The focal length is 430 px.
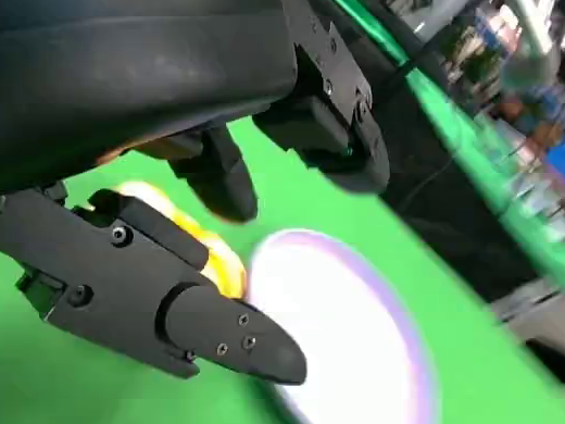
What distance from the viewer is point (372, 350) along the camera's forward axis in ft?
1.230

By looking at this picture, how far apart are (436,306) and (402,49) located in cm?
68.8

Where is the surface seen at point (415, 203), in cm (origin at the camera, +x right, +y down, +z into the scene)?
(33.4, -2.1, 105.8)

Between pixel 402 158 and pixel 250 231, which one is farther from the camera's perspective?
pixel 402 158

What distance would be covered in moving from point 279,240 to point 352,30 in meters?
0.766

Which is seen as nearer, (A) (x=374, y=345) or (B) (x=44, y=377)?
(B) (x=44, y=377)

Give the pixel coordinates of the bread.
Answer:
[221,260]

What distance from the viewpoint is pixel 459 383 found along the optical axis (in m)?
0.449

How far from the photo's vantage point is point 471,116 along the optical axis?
1163 mm

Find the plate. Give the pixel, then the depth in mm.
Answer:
[356,364], 350 mm

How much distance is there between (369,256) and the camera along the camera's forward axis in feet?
1.670

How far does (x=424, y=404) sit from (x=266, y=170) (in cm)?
27.9

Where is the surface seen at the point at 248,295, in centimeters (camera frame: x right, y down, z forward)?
(-2.4, 5.9, 30.6)

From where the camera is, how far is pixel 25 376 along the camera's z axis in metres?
0.200

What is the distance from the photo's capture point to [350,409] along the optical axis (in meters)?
0.312

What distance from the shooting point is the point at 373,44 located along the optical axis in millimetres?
960

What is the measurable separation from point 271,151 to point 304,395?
301 mm

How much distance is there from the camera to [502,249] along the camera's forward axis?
1.098 meters

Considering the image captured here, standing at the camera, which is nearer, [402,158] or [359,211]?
[359,211]
